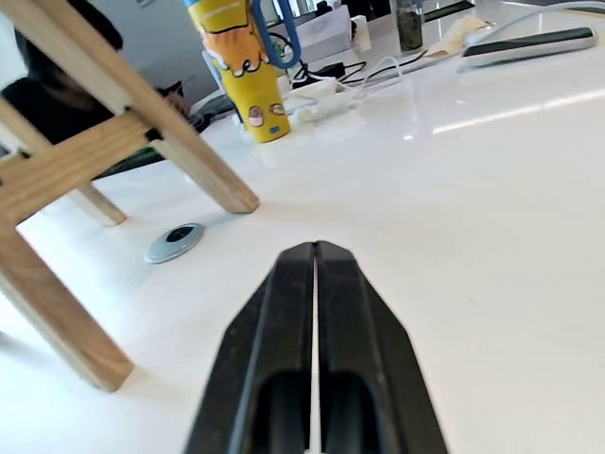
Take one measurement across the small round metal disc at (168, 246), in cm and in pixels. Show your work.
Real size: about 6.2 cm
Opposite edges: (145, 260), (202, 226)
Size in pixels = sqrt((202 - 145)^2 + (260 - 226)^2) = 66 px
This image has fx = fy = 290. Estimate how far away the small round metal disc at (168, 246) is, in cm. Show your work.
Distance = focal length * real size / size in pixels = 290 * 6.2 / 66 = 27.2 cm
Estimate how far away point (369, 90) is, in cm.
52.0
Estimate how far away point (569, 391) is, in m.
0.103
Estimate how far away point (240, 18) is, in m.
0.380
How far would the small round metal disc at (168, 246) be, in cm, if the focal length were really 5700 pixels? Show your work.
Distance = focal length * real size / size in pixels = 5700 * 6.2 / 66 = 535.5 cm
